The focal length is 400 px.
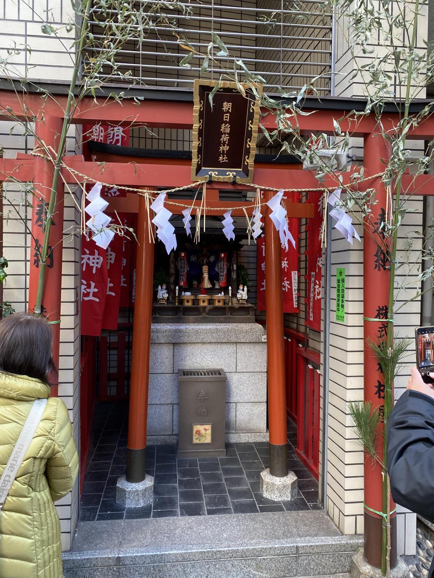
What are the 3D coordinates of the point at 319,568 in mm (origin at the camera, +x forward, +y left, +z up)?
(3990, -1021, -2789)

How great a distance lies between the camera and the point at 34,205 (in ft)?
10.8

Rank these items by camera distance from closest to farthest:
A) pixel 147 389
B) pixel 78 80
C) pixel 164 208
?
pixel 164 208, pixel 78 80, pixel 147 389

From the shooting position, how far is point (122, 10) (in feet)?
9.27

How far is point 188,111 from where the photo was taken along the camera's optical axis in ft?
11.7

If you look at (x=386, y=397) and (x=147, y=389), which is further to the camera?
(x=147, y=389)

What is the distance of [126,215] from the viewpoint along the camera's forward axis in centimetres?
693

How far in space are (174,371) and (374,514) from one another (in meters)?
3.70

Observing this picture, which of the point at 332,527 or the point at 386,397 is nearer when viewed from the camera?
the point at 386,397

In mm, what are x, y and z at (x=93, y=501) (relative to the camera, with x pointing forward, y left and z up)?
(4734, 1457, -2512)

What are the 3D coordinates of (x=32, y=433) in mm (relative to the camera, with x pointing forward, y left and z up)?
(2061, 948, -744)

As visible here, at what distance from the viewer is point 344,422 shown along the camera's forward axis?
4.16 metres

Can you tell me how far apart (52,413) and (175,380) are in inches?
178

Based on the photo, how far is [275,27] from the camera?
8.05 m

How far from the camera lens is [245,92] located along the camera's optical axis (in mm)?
3217

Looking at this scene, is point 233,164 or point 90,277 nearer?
point 233,164

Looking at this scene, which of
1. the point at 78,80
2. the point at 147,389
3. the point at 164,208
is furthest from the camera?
the point at 147,389

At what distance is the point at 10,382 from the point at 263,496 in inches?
155

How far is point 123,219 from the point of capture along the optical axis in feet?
22.2

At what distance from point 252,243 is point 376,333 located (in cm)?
585

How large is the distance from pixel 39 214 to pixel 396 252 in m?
3.34

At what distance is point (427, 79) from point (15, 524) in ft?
15.3

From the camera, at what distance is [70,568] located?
370 cm
